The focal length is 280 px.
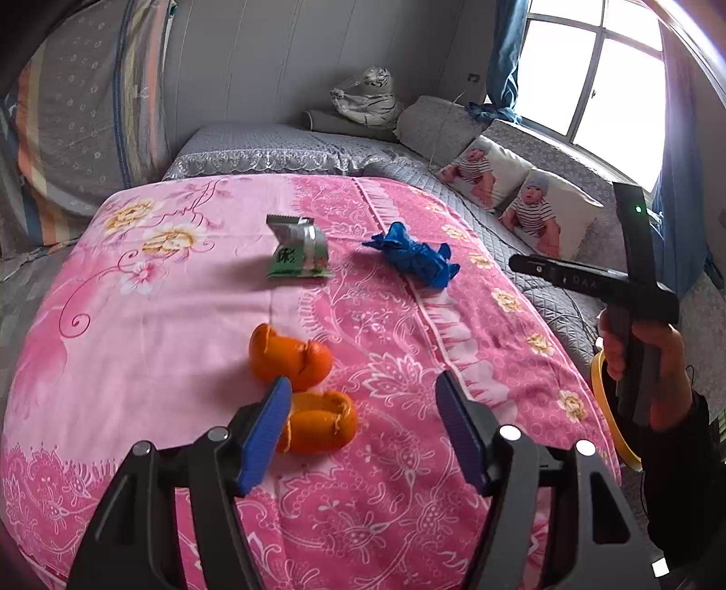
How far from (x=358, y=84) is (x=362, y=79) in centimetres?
5.4

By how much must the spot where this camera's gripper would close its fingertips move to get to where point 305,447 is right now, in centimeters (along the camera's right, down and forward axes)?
(-3.7, 5.5, 3.2)

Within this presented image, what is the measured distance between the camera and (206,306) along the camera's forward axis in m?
0.25

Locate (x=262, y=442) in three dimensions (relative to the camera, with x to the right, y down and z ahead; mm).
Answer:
(-34, 45, 81)

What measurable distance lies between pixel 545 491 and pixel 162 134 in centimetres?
210.6

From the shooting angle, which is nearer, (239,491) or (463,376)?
(239,491)

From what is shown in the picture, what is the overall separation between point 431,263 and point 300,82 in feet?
6.97

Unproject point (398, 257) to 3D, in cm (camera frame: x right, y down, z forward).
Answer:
(4.4, -6.5, 34.6)

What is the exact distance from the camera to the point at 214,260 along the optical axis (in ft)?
0.96

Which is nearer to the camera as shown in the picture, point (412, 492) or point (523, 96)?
point (412, 492)

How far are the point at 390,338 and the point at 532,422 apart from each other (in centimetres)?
17.1

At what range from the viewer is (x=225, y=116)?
1.51 metres

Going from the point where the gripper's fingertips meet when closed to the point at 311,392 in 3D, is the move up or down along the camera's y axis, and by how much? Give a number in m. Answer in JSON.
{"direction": "down", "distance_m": 0.032}

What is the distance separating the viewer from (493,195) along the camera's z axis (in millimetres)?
1128

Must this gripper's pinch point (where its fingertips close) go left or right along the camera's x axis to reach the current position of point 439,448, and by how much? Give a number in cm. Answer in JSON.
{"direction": "right", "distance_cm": 6.1}

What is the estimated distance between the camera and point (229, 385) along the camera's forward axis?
0.650 ft

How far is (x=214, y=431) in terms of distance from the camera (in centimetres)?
7.3

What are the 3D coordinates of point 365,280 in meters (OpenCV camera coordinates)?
(0.003, -0.033, 0.331)

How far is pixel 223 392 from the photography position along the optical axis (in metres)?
0.19

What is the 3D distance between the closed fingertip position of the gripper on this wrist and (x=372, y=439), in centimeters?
9.2

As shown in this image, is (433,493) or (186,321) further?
(186,321)

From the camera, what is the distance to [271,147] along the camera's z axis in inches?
43.44

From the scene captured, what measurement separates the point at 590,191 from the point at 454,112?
1.11 m

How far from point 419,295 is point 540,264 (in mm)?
151

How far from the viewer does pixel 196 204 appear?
372 mm

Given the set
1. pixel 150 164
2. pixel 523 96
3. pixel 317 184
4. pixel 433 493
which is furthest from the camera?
pixel 523 96

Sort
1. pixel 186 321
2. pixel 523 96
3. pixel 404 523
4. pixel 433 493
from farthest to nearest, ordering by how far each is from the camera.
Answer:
1. pixel 523 96
2. pixel 186 321
3. pixel 433 493
4. pixel 404 523
